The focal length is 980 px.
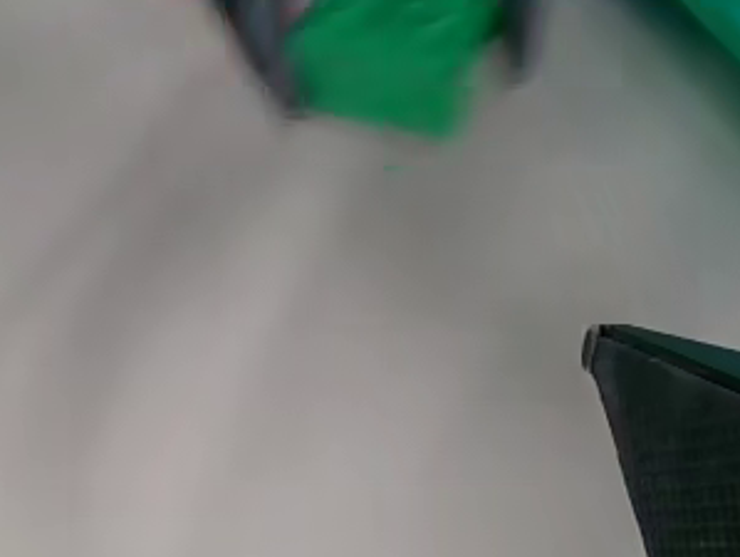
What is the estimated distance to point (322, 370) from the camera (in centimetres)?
20.2

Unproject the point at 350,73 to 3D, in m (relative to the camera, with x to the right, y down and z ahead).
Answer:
(-0.004, -0.042, 0.200)

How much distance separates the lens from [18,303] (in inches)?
8.09

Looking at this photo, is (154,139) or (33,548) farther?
(154,139)

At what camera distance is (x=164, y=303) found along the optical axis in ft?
0.689

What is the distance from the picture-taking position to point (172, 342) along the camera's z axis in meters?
0.204

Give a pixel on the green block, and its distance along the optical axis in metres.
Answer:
(397, 35), 0.195 metres

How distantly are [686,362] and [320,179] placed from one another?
0.491ft

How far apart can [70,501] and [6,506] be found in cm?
1.2

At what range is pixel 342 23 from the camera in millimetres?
195

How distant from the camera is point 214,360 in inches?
7.94

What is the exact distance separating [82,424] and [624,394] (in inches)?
4.76

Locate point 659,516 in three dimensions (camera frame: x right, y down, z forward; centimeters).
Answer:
(2.6, 2.2, 9.4)

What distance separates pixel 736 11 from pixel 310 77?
11.8 cm

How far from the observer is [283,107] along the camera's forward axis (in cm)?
20.0

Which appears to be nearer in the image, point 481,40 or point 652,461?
point 652,461

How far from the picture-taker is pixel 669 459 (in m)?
0.093

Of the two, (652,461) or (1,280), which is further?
(1,280)
